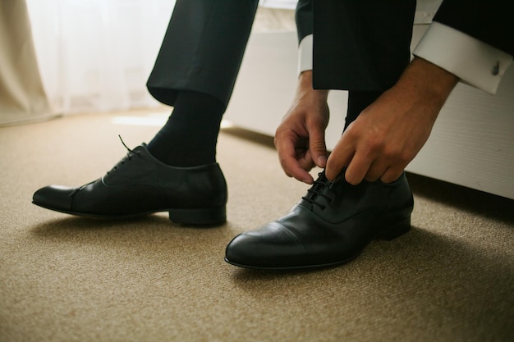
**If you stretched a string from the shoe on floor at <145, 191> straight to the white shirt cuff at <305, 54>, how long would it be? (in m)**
Roughly 0.32 m in a straight line.

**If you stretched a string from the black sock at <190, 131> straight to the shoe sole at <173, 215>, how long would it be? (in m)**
Roughly 0.13 m in a straight line.

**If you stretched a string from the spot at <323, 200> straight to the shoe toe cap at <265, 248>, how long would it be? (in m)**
Roughly 0.11 m in a straight line.

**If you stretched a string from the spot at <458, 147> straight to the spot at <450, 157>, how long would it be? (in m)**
Roughly 0.02 m in a straight line.

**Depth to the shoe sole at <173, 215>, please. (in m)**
The camera is 1.01 m from the shoe sole at <173, 215>.

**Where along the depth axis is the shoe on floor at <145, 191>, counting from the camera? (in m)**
About 1.00 m from the camera.

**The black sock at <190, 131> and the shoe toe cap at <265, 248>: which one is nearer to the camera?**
The closer one is the shoe toe cap.

